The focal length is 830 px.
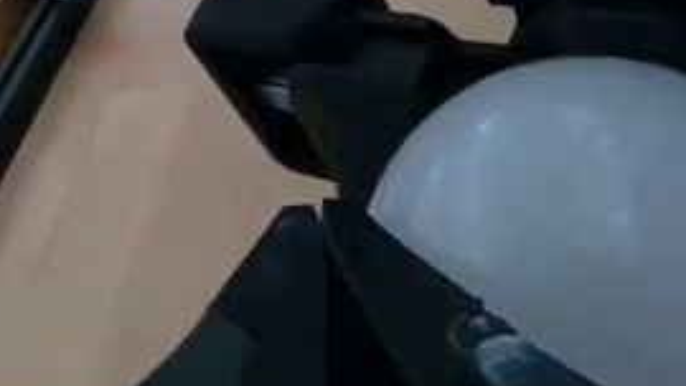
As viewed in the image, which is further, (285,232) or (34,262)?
(34,262)

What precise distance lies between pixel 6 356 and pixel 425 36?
8.29 inches

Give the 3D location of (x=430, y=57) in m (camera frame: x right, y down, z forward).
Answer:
(0.017, -0.027, 0.161)

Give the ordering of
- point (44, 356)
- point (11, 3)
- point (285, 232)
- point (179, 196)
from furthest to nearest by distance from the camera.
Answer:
point (11, 3), point (179, 196), point (44, 356), point (285, 232)

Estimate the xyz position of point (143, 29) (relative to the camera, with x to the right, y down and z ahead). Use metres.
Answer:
(-0.104, -0.085, 0.412)

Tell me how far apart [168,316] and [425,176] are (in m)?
0.195

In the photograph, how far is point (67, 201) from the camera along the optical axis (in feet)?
1.116

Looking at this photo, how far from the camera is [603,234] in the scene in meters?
0.101

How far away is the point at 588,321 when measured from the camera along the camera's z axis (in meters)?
0.100

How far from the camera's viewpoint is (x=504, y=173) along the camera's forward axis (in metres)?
0.108

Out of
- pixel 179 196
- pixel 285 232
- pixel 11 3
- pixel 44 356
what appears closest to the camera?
pixel 285 232

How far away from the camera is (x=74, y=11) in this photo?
0.419 metres

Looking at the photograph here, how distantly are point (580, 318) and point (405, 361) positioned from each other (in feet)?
0.123

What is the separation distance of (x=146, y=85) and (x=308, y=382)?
335mm

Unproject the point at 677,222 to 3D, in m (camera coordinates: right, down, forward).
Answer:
(0.038, 0.003, 0.100)

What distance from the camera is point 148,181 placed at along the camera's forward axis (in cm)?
33.6

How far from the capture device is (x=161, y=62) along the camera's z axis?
389mm

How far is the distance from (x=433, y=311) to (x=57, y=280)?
265mm

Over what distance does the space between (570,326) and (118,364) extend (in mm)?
212

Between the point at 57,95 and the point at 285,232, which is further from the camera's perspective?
the point at 57,95

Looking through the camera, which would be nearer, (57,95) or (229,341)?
(229,341)

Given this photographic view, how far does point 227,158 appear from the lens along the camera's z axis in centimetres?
33.3

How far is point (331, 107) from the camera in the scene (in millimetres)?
159
